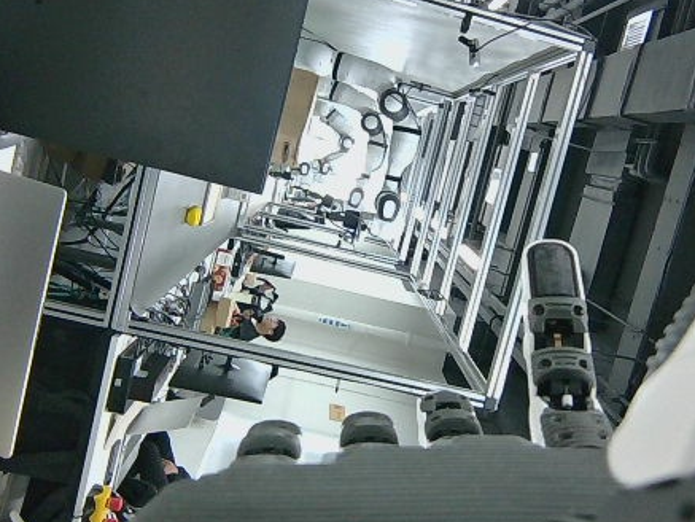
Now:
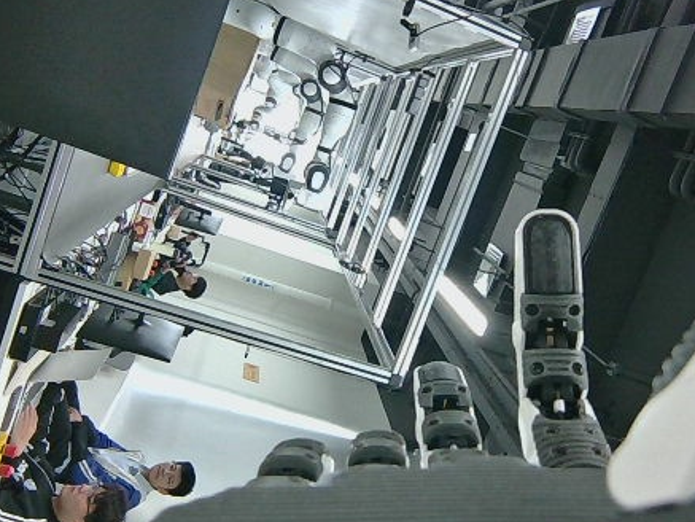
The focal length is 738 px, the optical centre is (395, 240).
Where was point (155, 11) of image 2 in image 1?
[234, 24]
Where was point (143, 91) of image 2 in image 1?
[229, 106]
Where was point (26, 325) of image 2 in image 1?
[120, 377]
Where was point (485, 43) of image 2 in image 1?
[546, 52]
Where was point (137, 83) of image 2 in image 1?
[222, 99]
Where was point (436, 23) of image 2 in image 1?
[494, 36]
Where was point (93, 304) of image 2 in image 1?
[181, 354]
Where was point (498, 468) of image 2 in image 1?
on the gripper
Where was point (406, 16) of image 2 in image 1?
[464, 33]
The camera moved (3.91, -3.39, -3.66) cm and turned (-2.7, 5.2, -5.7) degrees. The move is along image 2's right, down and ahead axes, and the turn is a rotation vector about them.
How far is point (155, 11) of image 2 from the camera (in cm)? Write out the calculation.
In image 1: (234, 24)
Lens distortion: small
With the camera's turn undone = (234, 24) rotated by (2.7, -5.2, 5.7) degrees = (184, -39)
Shift in y = -39 - 11 = -50 px
Pixels from centre = -39 - 240 = -279 px
Depth = (focal length * move down - pixels from centre * move ahead) / shift = (738 * (-3.39) - (-279) * (-3.66)) / (-50) = (-2501.82 - 1021.14) / (-50) = -3522.96 / (-50) = 70.5 cm
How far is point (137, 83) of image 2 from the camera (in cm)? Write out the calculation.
In image 1: (222, 99)
Lens distortion: small
With the camera's turn undone = (222, 99) rotated by (2.7, -5.2, 5.7) degrees = (165, 38)
Shift in y = 38 - 83 = -45 px
Pixels from centre = 38 - 240 = -202 px
Depth = (focal length * move down - pixels from centre * move ahead) / shift = (738 * (-3.39) - (-202) * (-3.66)) / (-45) = (-2501.82 - 739.32) / (-45) = -3241.14 / (-45) = 72.0 cm
